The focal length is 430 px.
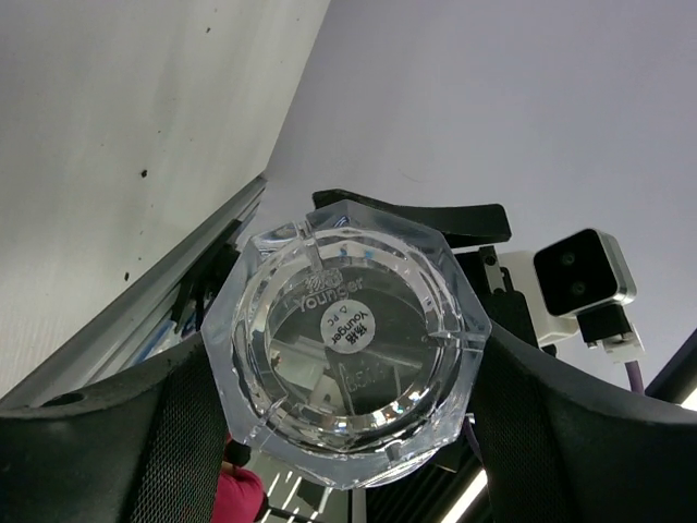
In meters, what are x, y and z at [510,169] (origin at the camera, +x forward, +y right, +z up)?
(0.759, 0.278, 0.168)

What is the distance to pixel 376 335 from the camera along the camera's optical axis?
0.356ft

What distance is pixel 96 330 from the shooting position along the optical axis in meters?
0.249

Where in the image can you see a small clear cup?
(349,354)

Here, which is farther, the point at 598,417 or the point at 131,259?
the point at 131,259

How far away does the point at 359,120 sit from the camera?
727 mm

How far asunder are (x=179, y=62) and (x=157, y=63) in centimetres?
2.2

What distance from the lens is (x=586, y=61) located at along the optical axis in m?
0.689

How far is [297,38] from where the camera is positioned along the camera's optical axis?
1.554 ft

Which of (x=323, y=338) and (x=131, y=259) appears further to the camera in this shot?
(x=131, y=259)

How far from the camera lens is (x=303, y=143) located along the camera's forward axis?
2.433ft

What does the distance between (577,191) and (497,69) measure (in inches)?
10.51

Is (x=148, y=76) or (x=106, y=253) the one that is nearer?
(x=148, y=76)

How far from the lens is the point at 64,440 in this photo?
0.056 m

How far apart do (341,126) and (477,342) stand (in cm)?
67.7

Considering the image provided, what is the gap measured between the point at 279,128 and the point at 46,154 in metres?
0.539

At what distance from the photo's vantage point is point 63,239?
0.160m

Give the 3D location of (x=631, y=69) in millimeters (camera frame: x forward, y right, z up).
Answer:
(692, 454, 319)
